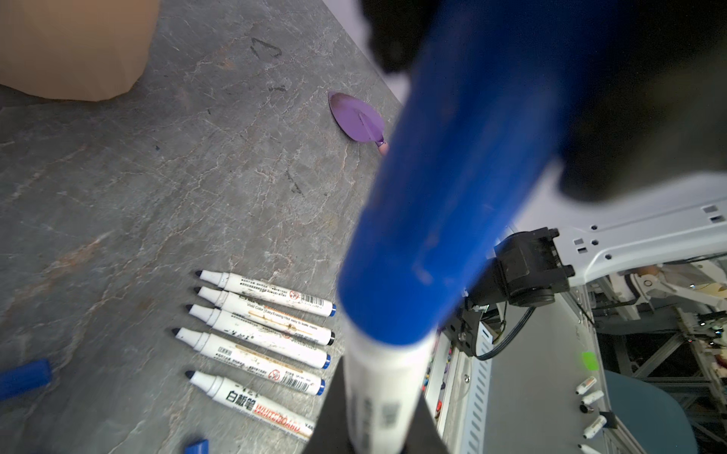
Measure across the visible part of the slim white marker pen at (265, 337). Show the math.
True size ≈ 12.1 cm
Edges: (189, 307), (329, 362)
Size in the image = √((329 − 189)² + (362 − 307)²) = 150 px
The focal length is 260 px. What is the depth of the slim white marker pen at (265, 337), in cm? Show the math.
Depth = focal length × true size ÷ size in the image = 260 × 12.1 ÷ 150 = 21.0 cm
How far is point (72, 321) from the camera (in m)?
0.158
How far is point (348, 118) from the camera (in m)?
0.383
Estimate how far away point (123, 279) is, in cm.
17.9
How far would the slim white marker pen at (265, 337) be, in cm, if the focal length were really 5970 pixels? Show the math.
Depth = focal length × true size ÷ size in the image = 5970 × 12.1 ÷ 150 = 481.6 cm
